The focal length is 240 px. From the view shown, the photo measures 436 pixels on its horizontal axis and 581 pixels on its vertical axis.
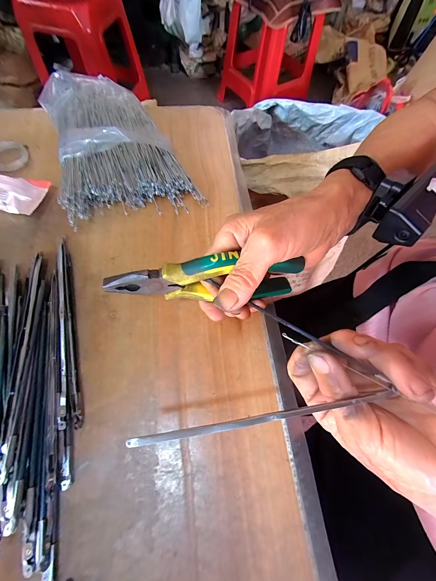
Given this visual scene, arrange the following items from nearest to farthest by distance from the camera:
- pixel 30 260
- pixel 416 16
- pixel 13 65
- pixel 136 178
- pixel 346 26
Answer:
1. pixel 30 260
2. pixel 136 178
3. pixel 13 65
4. pixel 416 16
5. pixel 346 26

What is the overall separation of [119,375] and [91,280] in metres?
0.105

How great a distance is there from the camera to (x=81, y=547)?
0.168 meters

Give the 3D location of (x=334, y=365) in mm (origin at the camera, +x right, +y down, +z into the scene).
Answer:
(81, 52, 164)

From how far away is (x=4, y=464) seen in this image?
164mm

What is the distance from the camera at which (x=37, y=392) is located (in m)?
0.191

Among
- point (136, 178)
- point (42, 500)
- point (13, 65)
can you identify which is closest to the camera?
point (42, 500)

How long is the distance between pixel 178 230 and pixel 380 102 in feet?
4.091

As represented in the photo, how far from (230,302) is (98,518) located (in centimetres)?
18.7

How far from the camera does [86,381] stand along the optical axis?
208 mm

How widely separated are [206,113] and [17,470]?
46.7 centimetres

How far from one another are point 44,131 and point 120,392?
0.377 metres

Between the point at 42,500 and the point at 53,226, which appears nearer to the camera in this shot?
the point at 42,500

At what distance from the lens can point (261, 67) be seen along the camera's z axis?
1.113 m

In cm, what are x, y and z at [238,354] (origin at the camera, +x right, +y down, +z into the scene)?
(1.9, 6.1, 22.7)

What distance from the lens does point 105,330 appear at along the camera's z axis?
230mm

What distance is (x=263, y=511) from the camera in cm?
18.2

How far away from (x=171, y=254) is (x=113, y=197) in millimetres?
101

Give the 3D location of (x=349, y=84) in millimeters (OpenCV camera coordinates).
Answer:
(730, -1153, 1308)

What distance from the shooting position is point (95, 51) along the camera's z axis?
94.0 cm

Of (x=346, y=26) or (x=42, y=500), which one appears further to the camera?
(x=346, y=26)

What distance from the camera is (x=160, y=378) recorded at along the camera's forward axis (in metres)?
0.214

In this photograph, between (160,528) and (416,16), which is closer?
(160,528)
